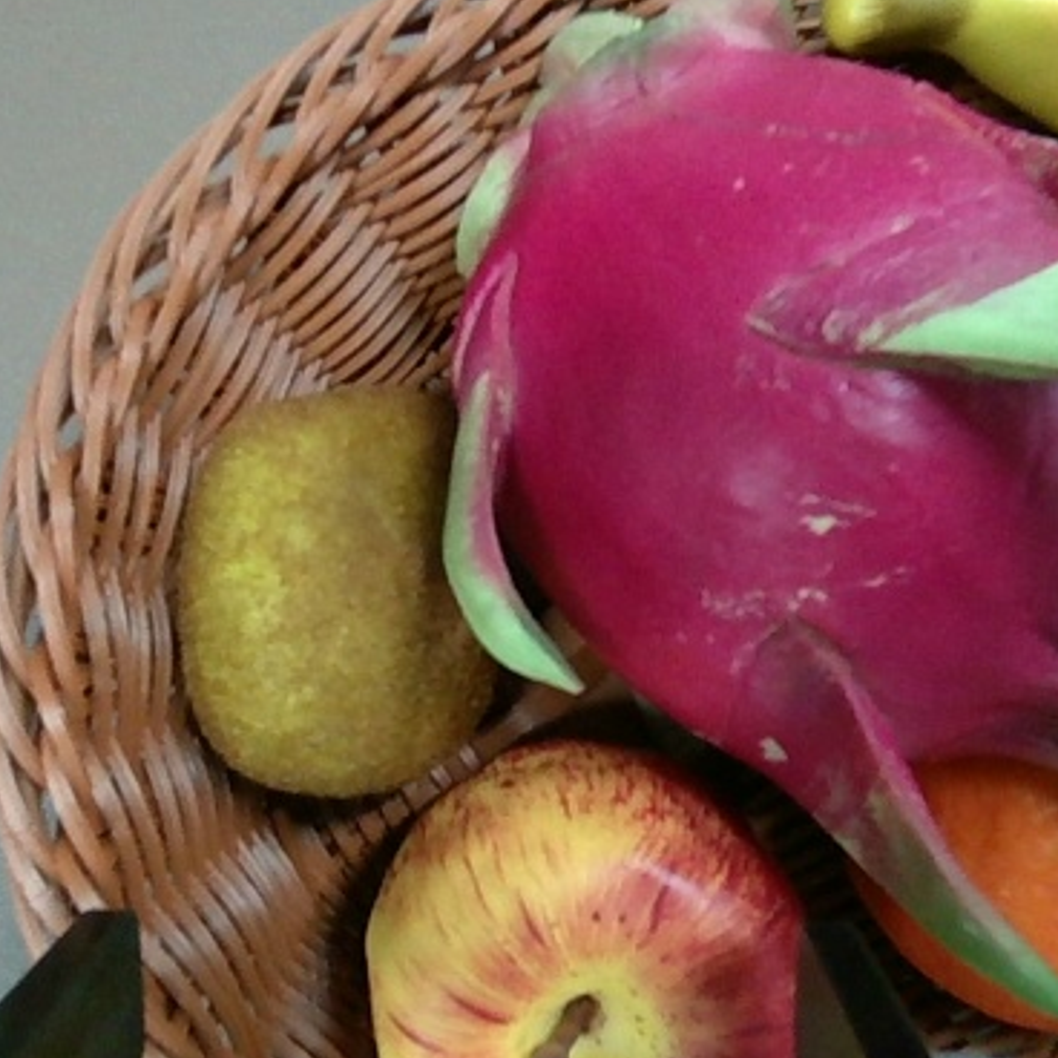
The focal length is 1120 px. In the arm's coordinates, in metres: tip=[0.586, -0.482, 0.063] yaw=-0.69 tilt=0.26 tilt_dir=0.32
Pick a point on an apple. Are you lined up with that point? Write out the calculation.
Apple: pixel (582, 1016)
Going straight down, the gripper lands at: (470, 985)
Gap right in the image ≈ 0.018 m
Gap up in the image ≈ -0.006 m
Image right, in the arm's axes = (cos(yaw), sin(yaw)) = (cos(-0.69), sin(-0.69)) = (0.771, -0.637)
Image up, in the arm's axes = (-sin(yaw), cos(yaw)) = (0.637, 0.771)
Move = gap right * image right + gap up * image up = 0.018 * (0.771, -0.637) + (-0.006) * (0.637, 0.771) = (0.010, -0.016) m
New position = tip + move = (0.586, -0.482) + (0.010, -0.016) = (0.596, -0.498) m
Length of the move = sqrt(0.010^2 + (-0.016)^2) = 0.019 m
Lined up (within 0.02 m)? 0.019 < 0.02, so yes
